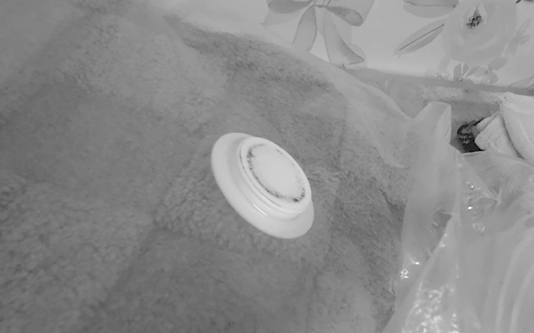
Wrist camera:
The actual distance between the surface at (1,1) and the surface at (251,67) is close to 0.119 metres.
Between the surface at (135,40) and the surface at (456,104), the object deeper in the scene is the surface at (456,104).
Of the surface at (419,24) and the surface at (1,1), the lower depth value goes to the surface at (1,1).
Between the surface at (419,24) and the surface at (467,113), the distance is 0.145 metres.
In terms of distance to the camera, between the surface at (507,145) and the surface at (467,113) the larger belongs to the surface at (467,113).
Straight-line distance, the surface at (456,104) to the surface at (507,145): 0.155 metres.
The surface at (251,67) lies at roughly 0.264 metres from the camera.
